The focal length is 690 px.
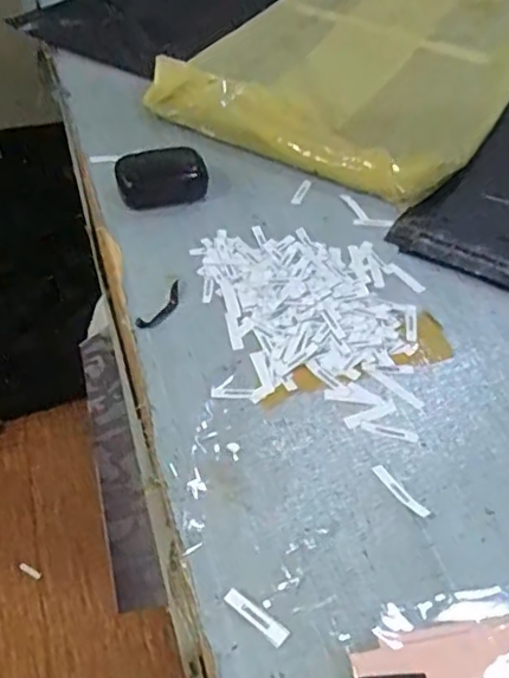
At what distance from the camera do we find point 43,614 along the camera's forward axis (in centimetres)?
105.5

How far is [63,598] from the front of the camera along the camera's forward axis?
1065mm

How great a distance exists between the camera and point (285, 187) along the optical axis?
0.62 meters

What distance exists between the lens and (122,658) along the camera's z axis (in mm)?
988

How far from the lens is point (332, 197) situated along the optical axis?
0.61 m

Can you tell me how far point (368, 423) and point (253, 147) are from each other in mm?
326

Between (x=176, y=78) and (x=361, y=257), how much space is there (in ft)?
0.86

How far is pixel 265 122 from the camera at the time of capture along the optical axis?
66.4 centimetres

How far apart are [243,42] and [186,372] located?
1.469ft

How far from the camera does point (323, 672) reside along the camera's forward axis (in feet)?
1.15

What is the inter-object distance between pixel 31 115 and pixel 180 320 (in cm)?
141.1

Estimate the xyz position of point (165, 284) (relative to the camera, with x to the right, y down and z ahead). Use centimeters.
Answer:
(-6.8, -4.2, 52.9)

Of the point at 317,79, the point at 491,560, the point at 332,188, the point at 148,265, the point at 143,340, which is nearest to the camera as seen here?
the point at 491,560

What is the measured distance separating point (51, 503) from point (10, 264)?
1.694ft

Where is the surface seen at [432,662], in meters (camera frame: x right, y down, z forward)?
(0.089, 0.161, 0.345)

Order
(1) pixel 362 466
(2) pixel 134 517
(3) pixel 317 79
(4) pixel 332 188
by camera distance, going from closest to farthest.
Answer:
(1) pixel 362 466
(4) pixel 332 188
(3) pixel 317 79
(2) pixel 134 517

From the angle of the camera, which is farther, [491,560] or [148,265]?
[148,265]

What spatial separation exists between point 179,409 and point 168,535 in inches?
3.26

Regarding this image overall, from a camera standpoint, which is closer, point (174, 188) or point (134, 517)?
point (174, 188)

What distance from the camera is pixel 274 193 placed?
61.5cm

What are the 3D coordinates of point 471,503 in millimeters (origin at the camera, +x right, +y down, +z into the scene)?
(131, 99, 418)

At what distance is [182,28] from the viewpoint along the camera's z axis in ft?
4.01

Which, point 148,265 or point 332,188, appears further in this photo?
point 332,188
